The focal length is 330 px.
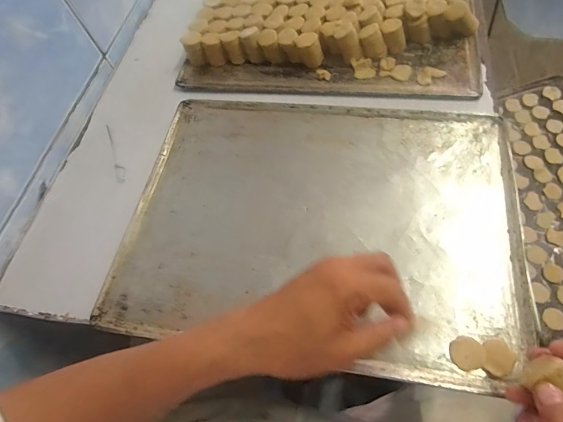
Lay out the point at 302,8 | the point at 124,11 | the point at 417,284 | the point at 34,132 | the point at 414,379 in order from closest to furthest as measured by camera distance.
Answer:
1. the point at 414,379
2. the point at 417,284
3. the point at 34,132
4. the point at 302,8
5. the point at 124,11

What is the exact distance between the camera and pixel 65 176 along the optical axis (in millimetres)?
503

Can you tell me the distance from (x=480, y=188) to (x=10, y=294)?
582mm

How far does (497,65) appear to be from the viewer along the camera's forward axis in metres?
1.69

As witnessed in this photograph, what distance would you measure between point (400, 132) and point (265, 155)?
7.33 inches

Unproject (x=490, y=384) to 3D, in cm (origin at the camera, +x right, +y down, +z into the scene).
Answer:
(19.2, 15.9, 28.8)

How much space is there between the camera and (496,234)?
1.159 feet

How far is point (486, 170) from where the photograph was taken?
15.25 inches

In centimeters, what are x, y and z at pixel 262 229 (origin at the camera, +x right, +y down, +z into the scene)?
(-2.2, 2.3, 41.3)

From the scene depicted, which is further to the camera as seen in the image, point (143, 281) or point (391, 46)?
point (391, 46)

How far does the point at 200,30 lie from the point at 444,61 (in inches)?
15.20

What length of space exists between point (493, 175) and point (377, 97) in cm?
18.4

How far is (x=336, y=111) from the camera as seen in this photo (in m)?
0.46

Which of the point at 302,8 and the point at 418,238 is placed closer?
the point at 418,238

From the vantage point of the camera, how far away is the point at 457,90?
0.44 m

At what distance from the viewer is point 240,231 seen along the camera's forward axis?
1.365 ft

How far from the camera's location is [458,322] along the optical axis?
320 millimetres

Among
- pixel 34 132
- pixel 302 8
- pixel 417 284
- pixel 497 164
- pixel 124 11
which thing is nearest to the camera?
pixel 417 284

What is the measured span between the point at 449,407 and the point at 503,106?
22.35 inches

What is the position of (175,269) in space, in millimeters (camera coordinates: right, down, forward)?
(-121, 68, 398)

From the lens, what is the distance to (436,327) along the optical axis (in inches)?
12.68

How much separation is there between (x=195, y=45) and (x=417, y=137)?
374 mm

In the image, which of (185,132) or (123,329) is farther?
(185,132)
